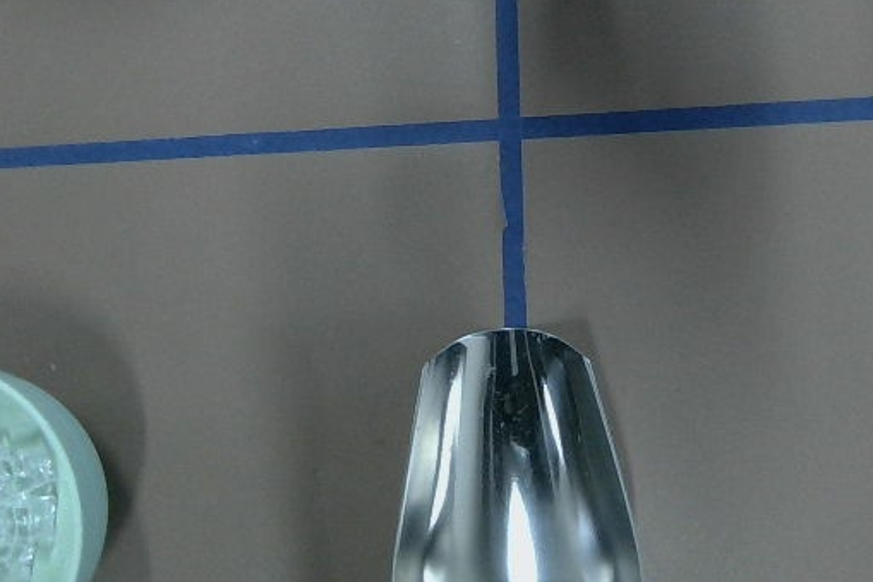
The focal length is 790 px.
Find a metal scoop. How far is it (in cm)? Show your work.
Pixel: (513, 514)
Endpoints: (403, 497), (626, 497)
Size in the image = 626 − 403 = 223 px
True size ≈ 9.3 cm
Distance from the camera = focal length × true size / size in the image = 790 × 9.3 / 223 = 32.9 cm
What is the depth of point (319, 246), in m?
0.367
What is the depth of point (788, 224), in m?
0.345
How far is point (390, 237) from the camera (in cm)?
36.3
